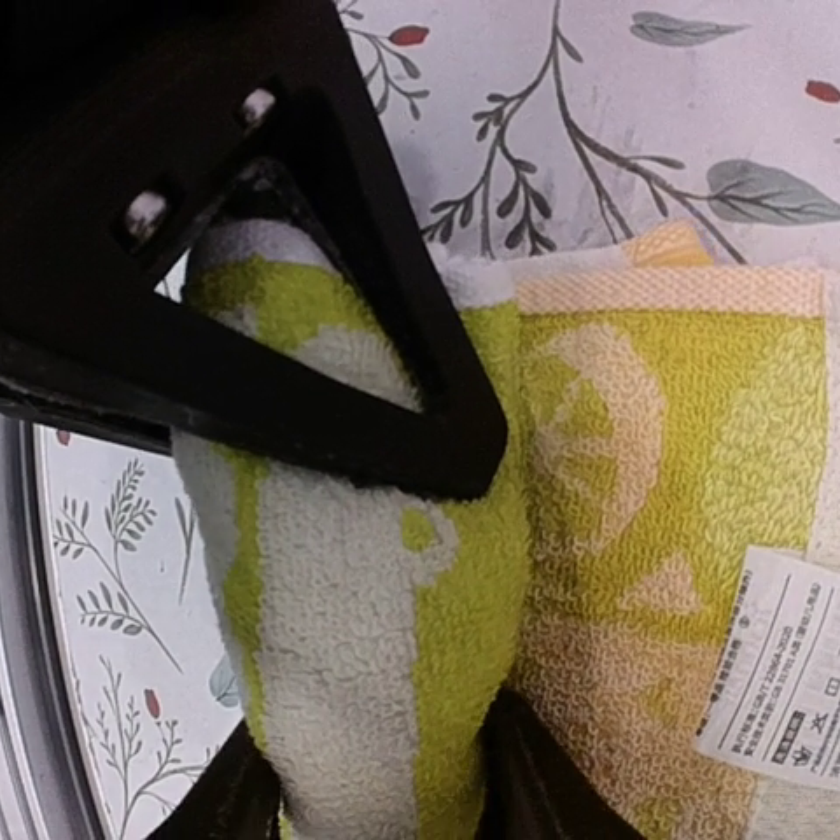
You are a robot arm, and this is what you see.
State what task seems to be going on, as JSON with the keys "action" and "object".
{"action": "gripping, perhaps to fold or move", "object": "terry cloth towel"}
Self-check: in my camera frame, up or down to aim at the white label at (807,665)?
Up
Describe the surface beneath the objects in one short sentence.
It is a pale surface printed with grey leafy branches and small red buds or petals.
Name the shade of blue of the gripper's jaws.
They're black, not blue.
